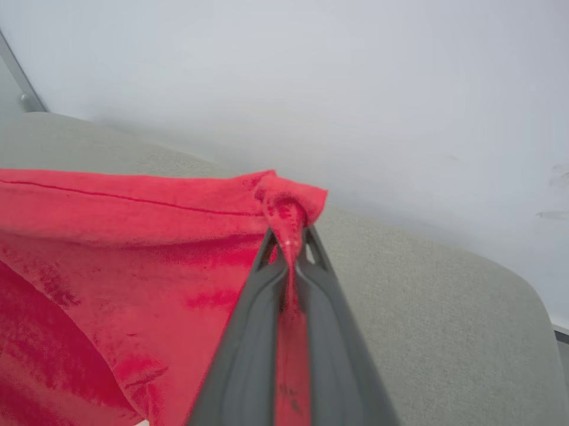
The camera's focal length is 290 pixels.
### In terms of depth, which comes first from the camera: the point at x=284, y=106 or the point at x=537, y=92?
The point at x=537, y=92

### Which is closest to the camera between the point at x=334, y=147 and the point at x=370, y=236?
The point at x=370, y=236

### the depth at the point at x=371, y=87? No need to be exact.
48 centimetres

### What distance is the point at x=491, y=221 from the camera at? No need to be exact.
57 centimetres

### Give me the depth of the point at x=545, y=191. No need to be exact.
49 centimetres

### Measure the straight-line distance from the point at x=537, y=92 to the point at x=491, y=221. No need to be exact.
26 centimetres

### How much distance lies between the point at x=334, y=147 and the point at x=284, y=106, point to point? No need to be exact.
13 centimetres

